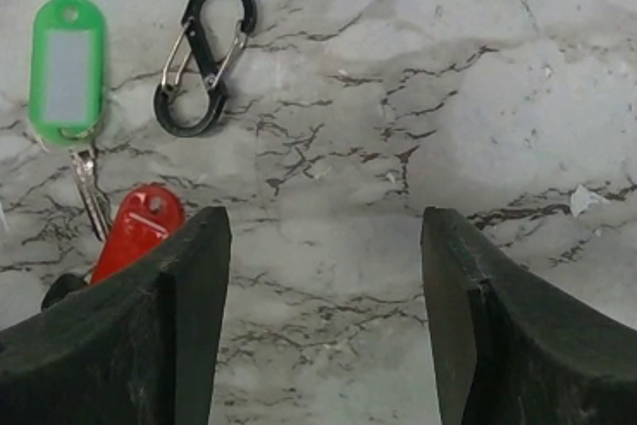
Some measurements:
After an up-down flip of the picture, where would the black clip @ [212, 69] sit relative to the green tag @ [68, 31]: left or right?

right

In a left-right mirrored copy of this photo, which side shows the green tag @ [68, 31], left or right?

right

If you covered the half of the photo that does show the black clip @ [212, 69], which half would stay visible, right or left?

right

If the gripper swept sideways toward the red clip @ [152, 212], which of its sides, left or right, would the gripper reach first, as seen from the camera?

right

